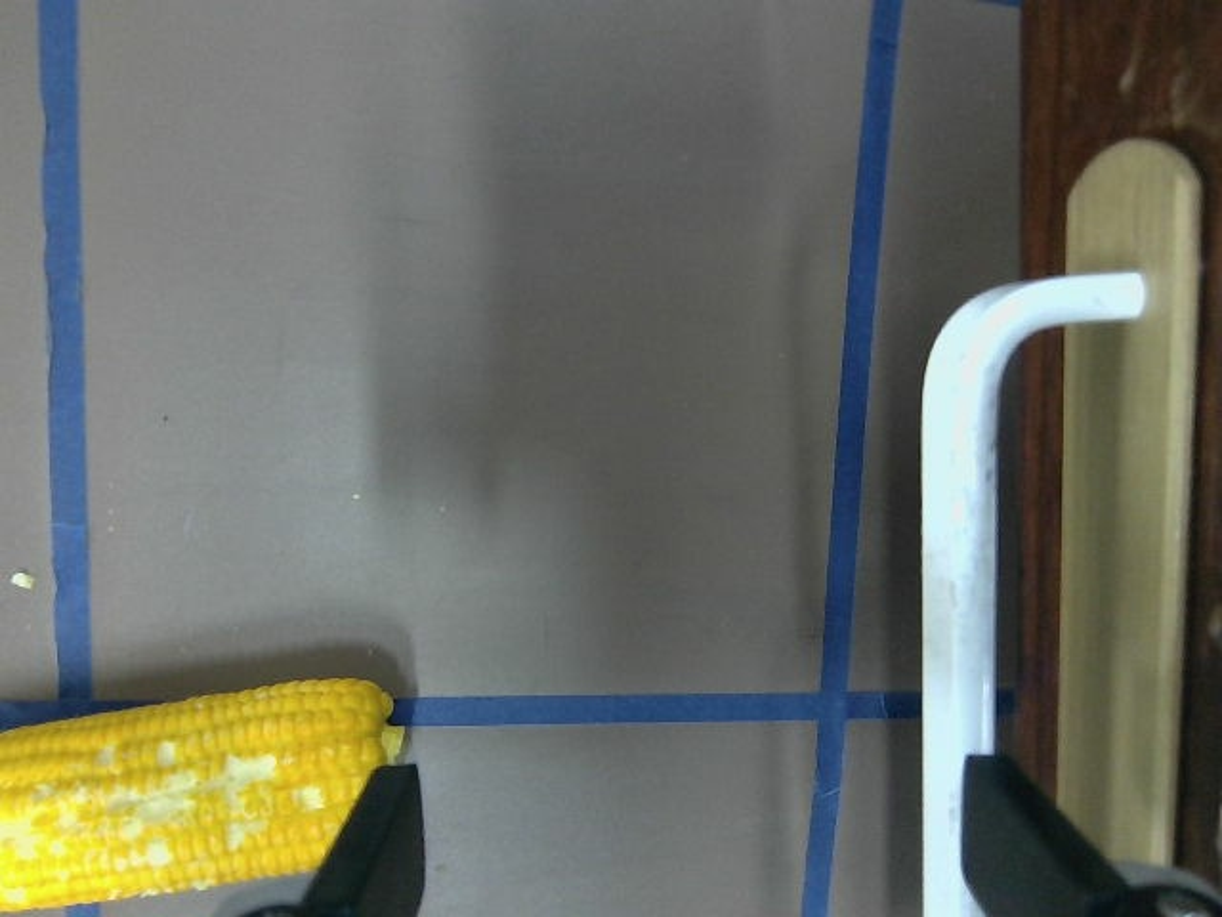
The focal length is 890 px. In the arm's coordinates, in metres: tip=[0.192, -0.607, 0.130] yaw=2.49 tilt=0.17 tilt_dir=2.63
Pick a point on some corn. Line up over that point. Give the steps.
Corn: pixel (222, 788)
Going straight down, the gripper lands at: (591, 602)
Gap right in the image ≈ -0.105 m
Gap up in the image ≈ -0.032 m
Image right, in the arm's axes = (cos(yaw), sin(yaw)) = (cos(2.49), sin(2.49)) = (-0.795, 0.606)
Image up, in the arm's axes = (-sin(yaw), cos(yaw)) = (-0.606, -0.795)
Move = gap right × image right + gap up × image up = -0.105 × (-0.795, 0.606) + (-0.032) × (-0.606, -0.795) = (0.103, -0.038) m
Target = tip + move = (0.192, -0.607) + (0.103, -0.038) = (0.295, -0.645) m
Length of the move = √(0.103² + (-0.038)²) = 0.110 m
Already lined up (within 0.02 m)? 0.110 ≥ 0.02, so no
